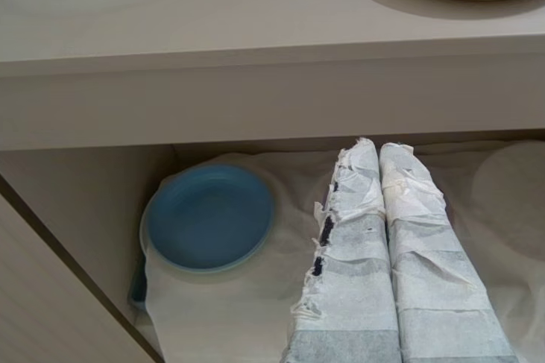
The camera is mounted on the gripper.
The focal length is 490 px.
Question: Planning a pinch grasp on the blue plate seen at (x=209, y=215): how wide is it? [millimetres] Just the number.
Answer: 198

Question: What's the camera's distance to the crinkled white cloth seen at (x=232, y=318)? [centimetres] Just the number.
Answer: 71.0

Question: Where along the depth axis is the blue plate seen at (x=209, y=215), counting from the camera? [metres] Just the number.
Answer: 0.794

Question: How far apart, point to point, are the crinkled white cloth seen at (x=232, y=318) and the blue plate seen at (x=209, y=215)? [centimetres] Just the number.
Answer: 17.9

